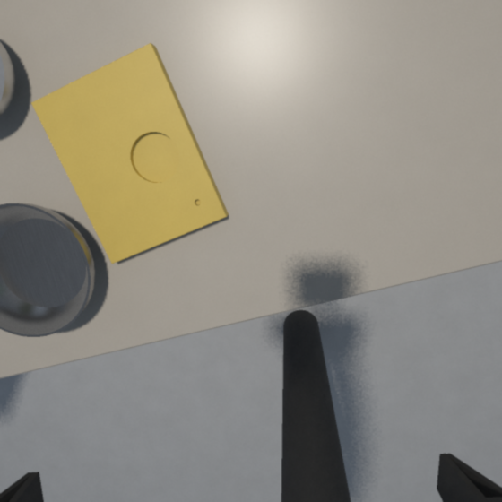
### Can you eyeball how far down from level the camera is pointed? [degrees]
~76°.

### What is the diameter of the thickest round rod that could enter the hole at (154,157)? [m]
~0.042 m.

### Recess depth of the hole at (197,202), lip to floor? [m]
~0.005 m.

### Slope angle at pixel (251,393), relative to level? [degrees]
~0°.

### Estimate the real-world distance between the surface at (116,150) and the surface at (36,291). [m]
~0.158 m.

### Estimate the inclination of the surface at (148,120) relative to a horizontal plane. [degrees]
~0°.

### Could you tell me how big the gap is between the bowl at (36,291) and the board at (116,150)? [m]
~0.011 m.

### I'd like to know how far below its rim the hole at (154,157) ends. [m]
~0.006 m.

